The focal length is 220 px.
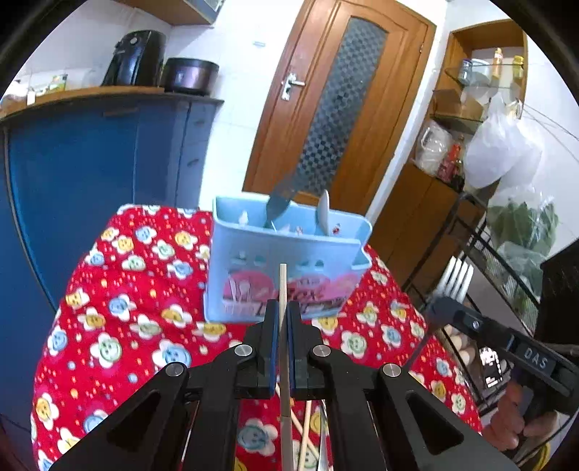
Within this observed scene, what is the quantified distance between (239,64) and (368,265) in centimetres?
138.7

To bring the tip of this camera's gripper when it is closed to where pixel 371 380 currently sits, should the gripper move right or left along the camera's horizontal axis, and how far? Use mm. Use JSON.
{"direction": "right", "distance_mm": 31}

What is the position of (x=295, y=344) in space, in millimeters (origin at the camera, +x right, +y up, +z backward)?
(4, -39, -85)

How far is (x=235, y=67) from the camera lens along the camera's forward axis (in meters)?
0.995

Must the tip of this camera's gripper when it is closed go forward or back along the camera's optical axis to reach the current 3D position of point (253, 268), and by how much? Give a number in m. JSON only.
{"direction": "forward", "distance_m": 0.075}

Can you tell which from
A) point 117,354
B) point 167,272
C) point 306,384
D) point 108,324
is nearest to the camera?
point 306,384

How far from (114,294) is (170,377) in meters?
0.244

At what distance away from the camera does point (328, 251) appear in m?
0.215

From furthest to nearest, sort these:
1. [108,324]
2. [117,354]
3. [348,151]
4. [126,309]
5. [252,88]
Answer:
1. [348,151]
2. [252,88]
3. [126,309]
4. [108,324]
5. [117,354]

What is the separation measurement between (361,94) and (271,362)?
57.61 inches

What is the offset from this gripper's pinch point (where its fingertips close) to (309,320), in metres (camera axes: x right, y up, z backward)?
(0.033, -0.059, -0.149)

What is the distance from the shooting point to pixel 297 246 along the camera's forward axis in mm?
200

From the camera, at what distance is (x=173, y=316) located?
24.0cm

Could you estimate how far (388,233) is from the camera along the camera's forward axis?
3.981 ft

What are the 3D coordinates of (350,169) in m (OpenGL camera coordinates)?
(0.423, 0.508, -1.341)

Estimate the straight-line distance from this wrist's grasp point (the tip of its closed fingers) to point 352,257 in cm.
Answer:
12.7

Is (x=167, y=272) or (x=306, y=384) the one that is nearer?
(x=306, y=384)

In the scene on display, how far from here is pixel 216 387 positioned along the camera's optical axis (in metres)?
0.060

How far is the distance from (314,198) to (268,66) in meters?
0.920

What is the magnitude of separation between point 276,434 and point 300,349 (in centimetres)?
15.4

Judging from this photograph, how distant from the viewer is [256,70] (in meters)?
1.014

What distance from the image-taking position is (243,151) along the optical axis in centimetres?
131.3

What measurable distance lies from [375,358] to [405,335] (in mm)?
84

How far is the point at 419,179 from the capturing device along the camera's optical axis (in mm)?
1000

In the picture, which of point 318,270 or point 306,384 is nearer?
point 306,384

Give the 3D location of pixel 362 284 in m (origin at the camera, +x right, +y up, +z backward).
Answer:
(0.146, -0.068, -0.405)
